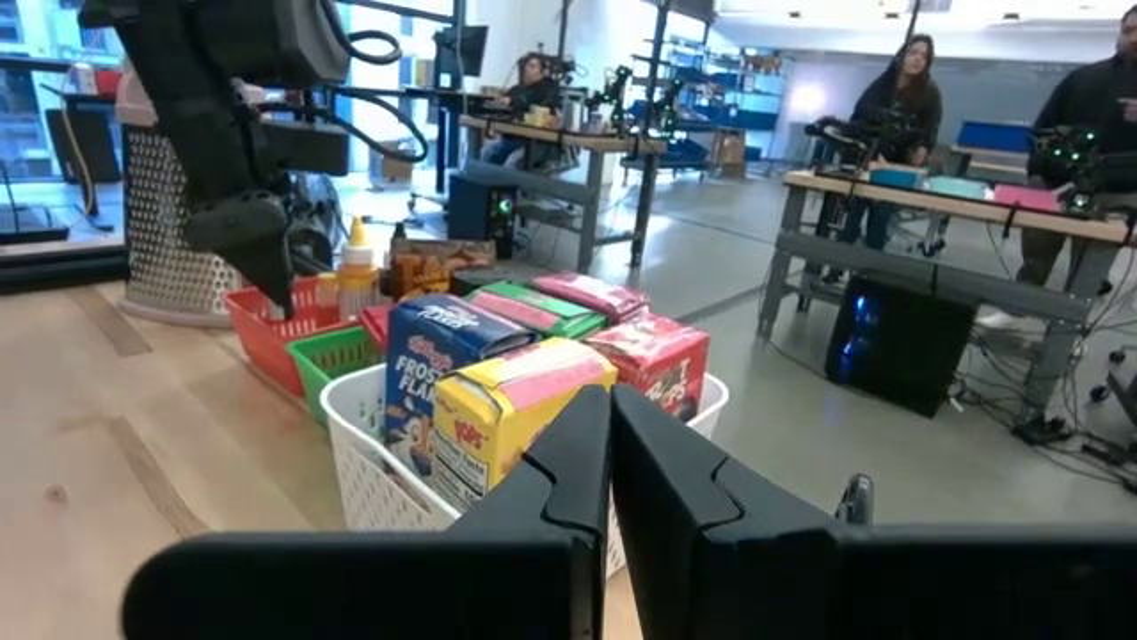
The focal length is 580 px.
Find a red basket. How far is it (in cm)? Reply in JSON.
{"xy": [267, 335], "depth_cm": 43.0}
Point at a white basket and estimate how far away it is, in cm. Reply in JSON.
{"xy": [393, 504], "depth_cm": 25.4}
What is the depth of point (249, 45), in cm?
34.7
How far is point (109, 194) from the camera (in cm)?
316.3
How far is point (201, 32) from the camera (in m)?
0.347
